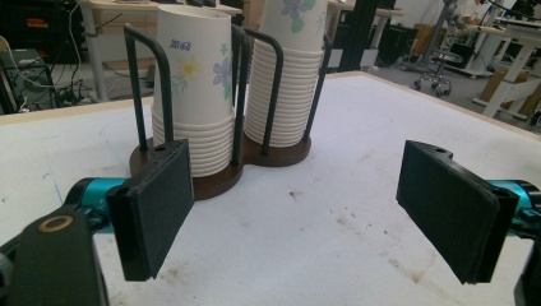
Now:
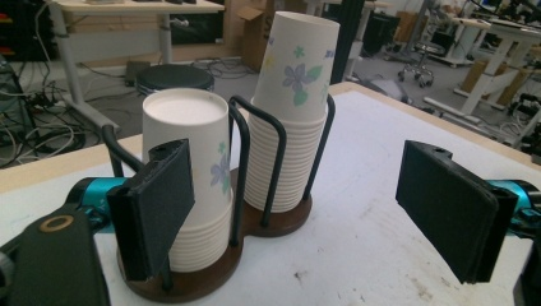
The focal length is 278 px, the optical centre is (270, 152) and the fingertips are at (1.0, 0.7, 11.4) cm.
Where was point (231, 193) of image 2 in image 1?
[232, 109]
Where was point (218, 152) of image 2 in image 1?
[221, 52]
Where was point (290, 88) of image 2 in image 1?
[288, 16]
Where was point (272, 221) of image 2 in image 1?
[271, 152]
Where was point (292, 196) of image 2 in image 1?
[291, 131]
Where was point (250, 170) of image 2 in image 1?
[250, 101]
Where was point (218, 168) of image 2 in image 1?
[220, 69]
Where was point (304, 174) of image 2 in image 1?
[303, 108]
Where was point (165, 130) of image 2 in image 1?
[175, 22]
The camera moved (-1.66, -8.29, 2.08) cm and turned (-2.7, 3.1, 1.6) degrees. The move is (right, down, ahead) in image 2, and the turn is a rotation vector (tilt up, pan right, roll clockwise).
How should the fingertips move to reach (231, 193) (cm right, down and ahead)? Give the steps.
Match in image 1: (232, 109)
Lens distortion: small
With the camera's turn undone = (232, 109) rotated by (2.7, -3.1, -1.6) degrees = (215, 96)
Shift in y = 96 - 193 = -97 px
Pixels from centre = 96 - 152 = -56 px
Depth = (focal length · move down - pixels from centre · move ahead) / shift = (278 · (-8.29) - (-56) · 2.08) / (-97) = (-2304.62 - (-116.48)) / (-97) = -2188.14 / (-97) = 22.6 cm
Right of the camera = (x - centre x) · depth / focal length = (231 - 270) · 22.6 / 278 = -3.2 cm
Down from the camera = (y - centre y) · depth / focal length = (193 - 152) · 22.6 / 278 = 3.3 cm
Offset = (right, down, depth) - fingertips = (-3.2, 3.3, 22.6) - (1.0, 0.7, 11.4) = (-4.2, 2.6, 11.2) cm
Between the fingers? no
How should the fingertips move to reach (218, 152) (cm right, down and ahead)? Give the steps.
Match in image 1: (221, 52)
Lens distortion: small
With the camera's turn undone = (221, 52) rotated by (2.7, -3.1, -1.6) degrees = (201, 37)
Shift in y = 37 - 152 = -115 px
Pixels from centre = 37 - 152 = -115 px
Depth = (focal length · move down - pixels from centre · move ahead) / shift = (278 · (-8.29) - (-115) · 2.08) / (-115) = (-2304.62 - (-239.2)) / (-115) = -2065.42 / (-115) = 18.0 cm
Right of the camera = (x - centre x) · depth / focal length = (218 - 270) · 18.0 / 278 = -3.4 cm
Down from the camera = (y - centre y) · depth / focal length = (152 - 152) · 18.0 / 278 = 0.0 cm
Offset = (right, down, depth) - fingertips = (-3.4, 0.0, 18.0) - (1.0, 0.7, 11.4) = (-4.4, -0.7, 6.6) cm
Between the fingers? no
